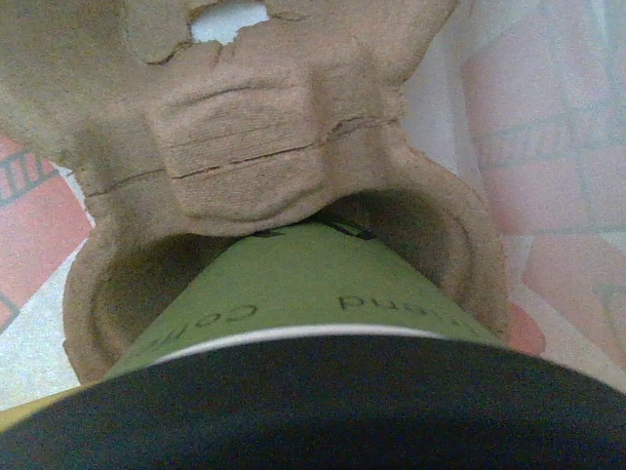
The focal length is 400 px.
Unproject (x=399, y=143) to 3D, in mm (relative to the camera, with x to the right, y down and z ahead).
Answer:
(21, -22, 95)

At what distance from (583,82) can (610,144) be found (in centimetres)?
2.3

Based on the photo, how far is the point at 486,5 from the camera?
115 millimetres

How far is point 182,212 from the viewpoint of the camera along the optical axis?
0.096m

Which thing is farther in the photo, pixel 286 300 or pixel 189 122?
pixel 189 122

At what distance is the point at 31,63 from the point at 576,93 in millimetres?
149

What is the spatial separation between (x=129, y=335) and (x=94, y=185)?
0.041m

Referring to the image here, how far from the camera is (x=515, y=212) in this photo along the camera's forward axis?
0.135 metres

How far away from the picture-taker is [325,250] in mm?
81

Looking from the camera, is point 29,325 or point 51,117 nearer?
point 51,117

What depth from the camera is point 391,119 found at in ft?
0.317

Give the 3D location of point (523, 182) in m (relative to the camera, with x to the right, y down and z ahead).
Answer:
(0.070, -0.018, 0.131)

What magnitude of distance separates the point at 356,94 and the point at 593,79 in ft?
0.274

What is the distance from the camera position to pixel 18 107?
0.273 ft

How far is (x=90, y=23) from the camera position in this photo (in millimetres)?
105

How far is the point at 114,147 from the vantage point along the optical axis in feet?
0.297

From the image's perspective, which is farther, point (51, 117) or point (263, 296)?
point (51, 117)
